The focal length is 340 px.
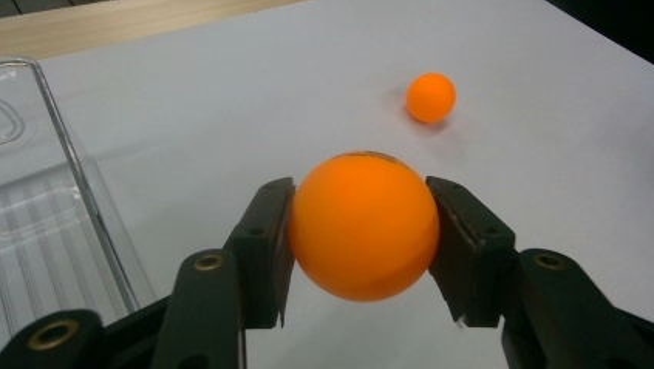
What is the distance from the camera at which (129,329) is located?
0.201ft

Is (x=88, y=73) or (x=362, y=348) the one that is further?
(x=88, y=73)

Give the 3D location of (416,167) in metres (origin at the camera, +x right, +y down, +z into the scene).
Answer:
(0.070, -0.013, 0.260)

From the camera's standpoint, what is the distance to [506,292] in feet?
0.23

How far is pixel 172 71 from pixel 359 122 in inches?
6.22

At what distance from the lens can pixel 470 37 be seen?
38.2cm

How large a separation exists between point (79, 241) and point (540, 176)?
332 mm

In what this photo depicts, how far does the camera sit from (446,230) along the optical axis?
0.08 metres

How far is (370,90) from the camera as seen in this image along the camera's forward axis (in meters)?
0.30

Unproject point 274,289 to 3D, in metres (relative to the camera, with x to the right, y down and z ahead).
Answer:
(-0.011, 0.023, 0.072)

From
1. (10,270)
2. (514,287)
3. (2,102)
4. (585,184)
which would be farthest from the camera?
(585,184)

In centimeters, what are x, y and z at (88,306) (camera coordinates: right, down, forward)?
(-12.2, 6.2, 17.0)

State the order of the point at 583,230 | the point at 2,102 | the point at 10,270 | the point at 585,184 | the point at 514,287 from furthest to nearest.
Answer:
the point at 585,184 → the point at 583,230 → the point at 2,102 → the point at 10,270 → the point at 514,287

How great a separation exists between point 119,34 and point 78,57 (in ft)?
0.22

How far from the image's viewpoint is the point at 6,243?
180 millimetres

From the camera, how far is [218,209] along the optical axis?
0.697 ft

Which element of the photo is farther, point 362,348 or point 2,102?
point 2,102

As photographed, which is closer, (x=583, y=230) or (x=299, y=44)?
(x=583, y=230)

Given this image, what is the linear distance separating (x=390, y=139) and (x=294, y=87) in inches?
3.66

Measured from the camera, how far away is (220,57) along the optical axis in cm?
29.0

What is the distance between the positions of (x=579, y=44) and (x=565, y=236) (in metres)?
0.31

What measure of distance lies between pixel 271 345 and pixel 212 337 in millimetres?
140

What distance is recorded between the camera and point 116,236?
192mm
